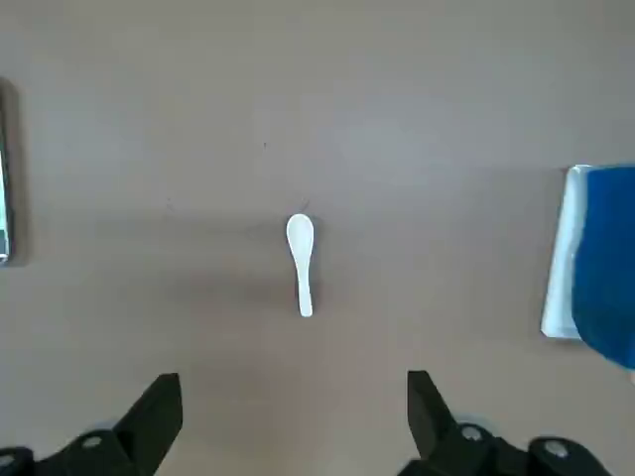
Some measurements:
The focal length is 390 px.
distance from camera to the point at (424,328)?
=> About 545 mm.
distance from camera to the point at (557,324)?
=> About 533 mm.
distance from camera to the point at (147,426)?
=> About 111 mm.
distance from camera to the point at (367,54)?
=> About 495 mm.
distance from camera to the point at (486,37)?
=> About 487 mm.
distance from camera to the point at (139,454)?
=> About 108 mm.
